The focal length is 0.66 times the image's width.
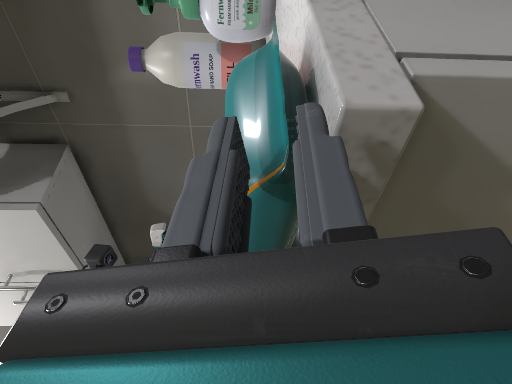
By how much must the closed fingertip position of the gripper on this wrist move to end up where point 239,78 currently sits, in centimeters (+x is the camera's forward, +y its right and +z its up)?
(6.3, -1.7, 4.7)

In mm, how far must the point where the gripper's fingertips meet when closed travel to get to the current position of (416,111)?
67

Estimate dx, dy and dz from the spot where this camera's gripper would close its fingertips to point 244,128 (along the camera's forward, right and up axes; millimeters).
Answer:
(39, -13, 12)

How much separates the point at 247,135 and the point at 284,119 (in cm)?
3.2

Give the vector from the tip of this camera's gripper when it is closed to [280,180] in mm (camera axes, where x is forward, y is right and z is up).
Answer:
(16, 5, -18)

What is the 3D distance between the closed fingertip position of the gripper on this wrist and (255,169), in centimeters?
2.7

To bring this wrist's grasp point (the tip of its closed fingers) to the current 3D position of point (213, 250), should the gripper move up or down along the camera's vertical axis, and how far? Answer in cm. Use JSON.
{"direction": "down", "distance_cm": 3.9}

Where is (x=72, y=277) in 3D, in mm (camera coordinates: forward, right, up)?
(75, -40, -19)

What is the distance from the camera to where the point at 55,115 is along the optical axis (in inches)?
30.42

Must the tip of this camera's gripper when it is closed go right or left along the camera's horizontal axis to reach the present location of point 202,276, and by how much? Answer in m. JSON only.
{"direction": "left", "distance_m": 0.017}

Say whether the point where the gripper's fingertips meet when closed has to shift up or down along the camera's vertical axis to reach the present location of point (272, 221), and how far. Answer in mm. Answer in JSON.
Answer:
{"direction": "down", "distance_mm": 40}

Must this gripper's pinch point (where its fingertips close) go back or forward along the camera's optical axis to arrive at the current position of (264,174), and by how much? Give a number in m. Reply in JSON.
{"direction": "forward", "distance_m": 0.019}

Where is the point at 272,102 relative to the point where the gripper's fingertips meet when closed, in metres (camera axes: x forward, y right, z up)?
(0.037, 0.002, 0.025)

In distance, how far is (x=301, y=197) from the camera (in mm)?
96

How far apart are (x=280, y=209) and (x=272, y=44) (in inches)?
4.00

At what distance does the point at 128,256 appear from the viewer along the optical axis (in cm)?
125.0

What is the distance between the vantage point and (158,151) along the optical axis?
0.867 meters

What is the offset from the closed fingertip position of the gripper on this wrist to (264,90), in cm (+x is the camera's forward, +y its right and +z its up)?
(4.5, -0.2, 3.5)

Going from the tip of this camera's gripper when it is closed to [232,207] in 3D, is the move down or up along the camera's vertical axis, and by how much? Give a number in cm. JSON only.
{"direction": "down", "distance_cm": 2.8}

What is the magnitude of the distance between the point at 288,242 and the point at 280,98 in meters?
0.099
